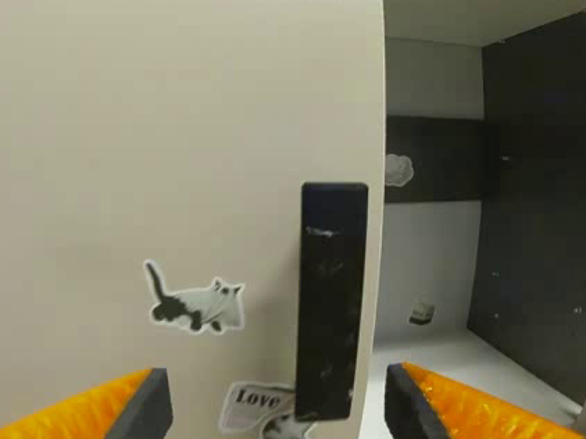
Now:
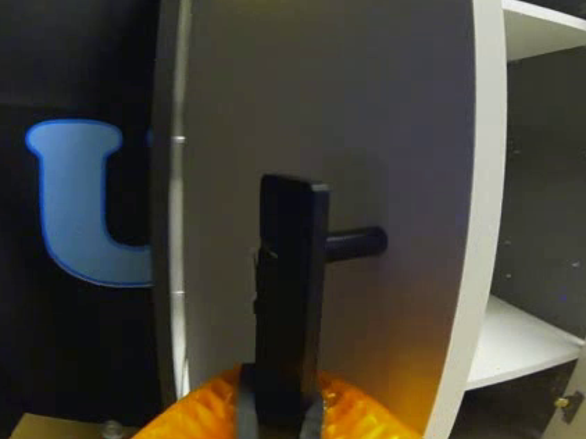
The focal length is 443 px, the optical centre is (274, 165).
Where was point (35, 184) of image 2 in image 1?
out of view
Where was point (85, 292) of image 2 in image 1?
hidden
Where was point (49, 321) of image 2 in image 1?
out of view
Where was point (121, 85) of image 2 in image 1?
hidden
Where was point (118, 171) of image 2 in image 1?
hidden
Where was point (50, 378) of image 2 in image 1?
out of view
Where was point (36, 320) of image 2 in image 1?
out of view
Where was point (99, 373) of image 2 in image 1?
hidden
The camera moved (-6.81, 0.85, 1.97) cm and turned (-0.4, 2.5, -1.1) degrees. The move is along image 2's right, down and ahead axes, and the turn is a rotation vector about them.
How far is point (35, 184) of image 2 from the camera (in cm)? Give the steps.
Match in image 1: out of view, so can't triangulate
Estimated depth: about 52.8 cm
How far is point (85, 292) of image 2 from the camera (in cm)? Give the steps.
Match in image 1: hidden, so can't triangulate
Estimated depth: about 54.2 cm
